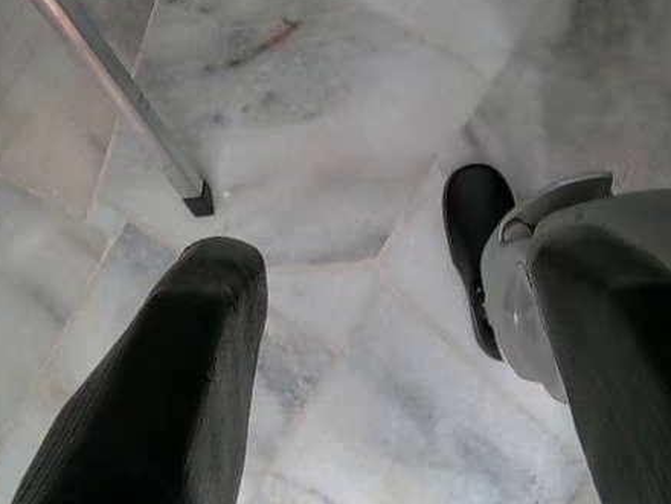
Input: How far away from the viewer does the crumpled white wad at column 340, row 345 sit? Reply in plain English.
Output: This photo doesn't show any crumpled white wad.
Input: Going by depth from the camera, is the floor at column 325, row 55 the nearer one relative to point column 595, row 297? Write 1 for yes and 0 for no.
Output: 0
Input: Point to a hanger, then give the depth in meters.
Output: I don't see the hanger anywhere in the frame.
Input: Are the camera and point column 37, row 384 separated by more than 2 m? Write 1 for yes and 0 for no.
Output: 0
